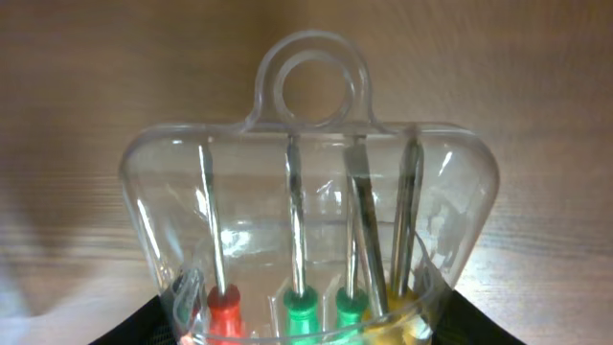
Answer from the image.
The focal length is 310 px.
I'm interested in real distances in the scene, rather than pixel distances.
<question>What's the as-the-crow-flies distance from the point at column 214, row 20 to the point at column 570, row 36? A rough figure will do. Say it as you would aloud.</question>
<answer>seventeen centimetres</answer>
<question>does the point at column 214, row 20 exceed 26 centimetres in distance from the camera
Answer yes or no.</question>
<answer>no</answer>
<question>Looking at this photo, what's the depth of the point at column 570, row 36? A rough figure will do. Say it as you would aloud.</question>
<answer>fifteen centimetres</answer>
